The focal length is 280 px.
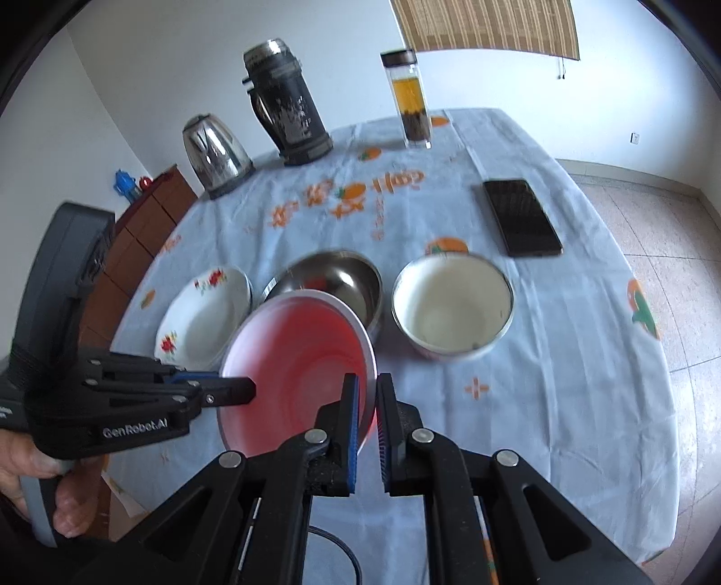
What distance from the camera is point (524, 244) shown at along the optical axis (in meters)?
0.281

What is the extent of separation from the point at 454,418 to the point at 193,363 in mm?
313

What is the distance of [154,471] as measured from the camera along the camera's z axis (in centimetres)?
24.6

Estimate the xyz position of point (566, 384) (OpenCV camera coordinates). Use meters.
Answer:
(0.182, 0.068, 0.193)

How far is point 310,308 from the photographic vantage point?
0.533 ft

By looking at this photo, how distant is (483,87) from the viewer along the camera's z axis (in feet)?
3.979

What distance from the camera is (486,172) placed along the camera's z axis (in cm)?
38.6

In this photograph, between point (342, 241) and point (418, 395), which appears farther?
point (342, 241)

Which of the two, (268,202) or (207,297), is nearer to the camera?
(207,297)

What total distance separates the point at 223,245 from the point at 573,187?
0.638m

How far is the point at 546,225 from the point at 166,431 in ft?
1.338

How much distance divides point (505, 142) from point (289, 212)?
0.458 m

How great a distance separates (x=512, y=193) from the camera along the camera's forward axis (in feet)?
1.088

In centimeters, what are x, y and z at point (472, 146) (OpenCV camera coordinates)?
(21.7, -32.6, 45.0)

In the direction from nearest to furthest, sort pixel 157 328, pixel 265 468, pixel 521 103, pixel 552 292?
pixel 265 468, pixel 552 292, pixel 157 328, pixel 521 103

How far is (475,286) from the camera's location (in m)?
0.251

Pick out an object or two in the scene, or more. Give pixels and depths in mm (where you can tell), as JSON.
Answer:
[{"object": "black smartphone", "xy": [522, 216], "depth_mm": 305}, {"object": "dark thermos jug", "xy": [283, 104], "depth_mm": 457}, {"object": "glass tea bottle", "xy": [410, 99]}, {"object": "steel kettle", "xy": [216, 152], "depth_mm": 573}]

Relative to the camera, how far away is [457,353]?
0.644ft
